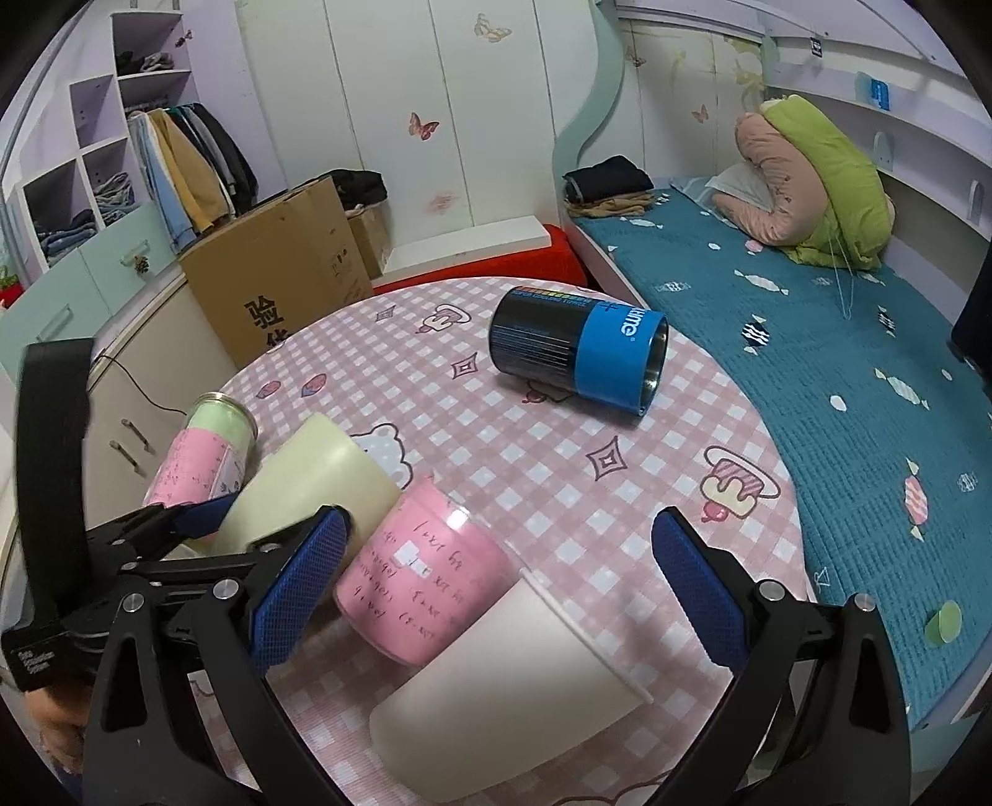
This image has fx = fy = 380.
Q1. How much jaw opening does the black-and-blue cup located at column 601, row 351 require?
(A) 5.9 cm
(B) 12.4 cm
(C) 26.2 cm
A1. (A) 5.9 cm

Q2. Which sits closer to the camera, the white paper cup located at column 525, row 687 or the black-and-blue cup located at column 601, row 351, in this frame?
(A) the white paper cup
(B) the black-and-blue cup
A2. (A) the white paper cup

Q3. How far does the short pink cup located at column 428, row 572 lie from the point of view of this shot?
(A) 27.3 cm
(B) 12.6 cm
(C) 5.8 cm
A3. (B) 12.6 cm

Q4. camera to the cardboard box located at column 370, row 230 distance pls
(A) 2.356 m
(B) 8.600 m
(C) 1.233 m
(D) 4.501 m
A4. (C) 1.233 m

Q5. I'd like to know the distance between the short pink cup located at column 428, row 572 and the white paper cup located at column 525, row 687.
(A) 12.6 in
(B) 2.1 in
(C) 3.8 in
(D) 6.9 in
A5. (B) 2.1 in

